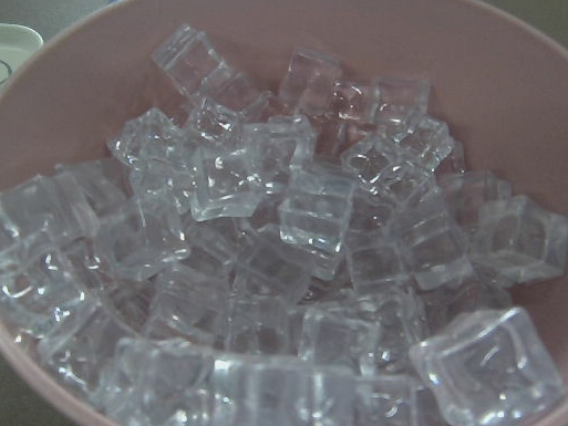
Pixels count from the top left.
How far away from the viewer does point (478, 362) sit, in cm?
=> 12.2
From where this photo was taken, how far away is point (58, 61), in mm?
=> 185
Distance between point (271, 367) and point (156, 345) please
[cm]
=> 2.9
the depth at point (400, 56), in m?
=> 0.228
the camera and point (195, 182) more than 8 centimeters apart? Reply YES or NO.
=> YES
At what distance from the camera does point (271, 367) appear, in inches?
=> 4.3
